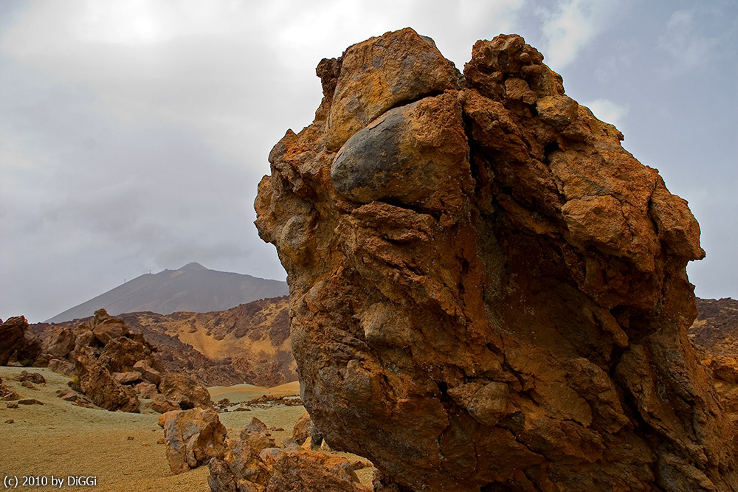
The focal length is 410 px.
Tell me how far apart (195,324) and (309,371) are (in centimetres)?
5929

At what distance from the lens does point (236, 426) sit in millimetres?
15469

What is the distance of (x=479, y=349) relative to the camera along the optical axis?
181 inches

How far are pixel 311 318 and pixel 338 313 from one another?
0.40 metres

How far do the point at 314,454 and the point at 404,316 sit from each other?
315 centimetres

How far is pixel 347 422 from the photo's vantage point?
5016 mm

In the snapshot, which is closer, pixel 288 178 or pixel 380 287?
pixel 380 287

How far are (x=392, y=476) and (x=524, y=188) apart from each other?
4078mm

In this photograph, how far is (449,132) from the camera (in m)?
4.17

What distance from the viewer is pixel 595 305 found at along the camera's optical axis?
462 centimetres

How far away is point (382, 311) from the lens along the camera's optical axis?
463 centimetres

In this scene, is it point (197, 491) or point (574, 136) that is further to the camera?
point (197, 491)

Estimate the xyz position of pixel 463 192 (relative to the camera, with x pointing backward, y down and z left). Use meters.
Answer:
(-4.53, -0.60, -1.05)

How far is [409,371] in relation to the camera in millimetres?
4613

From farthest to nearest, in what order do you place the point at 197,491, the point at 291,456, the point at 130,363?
the point at 130,363 > the point at 197,491 > the point at 291,456

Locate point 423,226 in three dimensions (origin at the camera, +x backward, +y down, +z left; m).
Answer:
(-4.32, -0.20, -0.58)

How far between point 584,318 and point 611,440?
4.52ft

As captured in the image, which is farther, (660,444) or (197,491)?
(197,491)

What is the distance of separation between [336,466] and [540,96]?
564 centimetres

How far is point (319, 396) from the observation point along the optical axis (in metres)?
5.26

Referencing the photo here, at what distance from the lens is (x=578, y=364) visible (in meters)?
4.65

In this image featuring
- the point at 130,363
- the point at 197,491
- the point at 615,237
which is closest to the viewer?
the point at 615,237

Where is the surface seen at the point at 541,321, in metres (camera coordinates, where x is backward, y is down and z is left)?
(-4.97, 0.92, -2.10)
